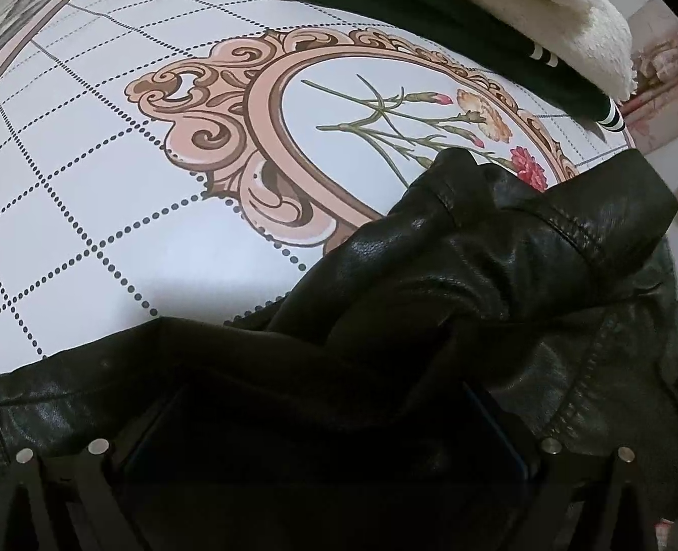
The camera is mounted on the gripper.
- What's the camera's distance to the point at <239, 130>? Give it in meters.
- about 0.155 meters
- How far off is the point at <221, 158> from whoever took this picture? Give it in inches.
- about 5.9 inches
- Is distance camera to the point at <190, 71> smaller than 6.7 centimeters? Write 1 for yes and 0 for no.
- 0
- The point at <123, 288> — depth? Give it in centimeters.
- about 12.2 centimeters
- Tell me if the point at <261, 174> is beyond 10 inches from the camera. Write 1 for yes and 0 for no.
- 0
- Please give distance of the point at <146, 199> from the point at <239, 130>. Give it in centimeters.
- about 6.4 centimeters
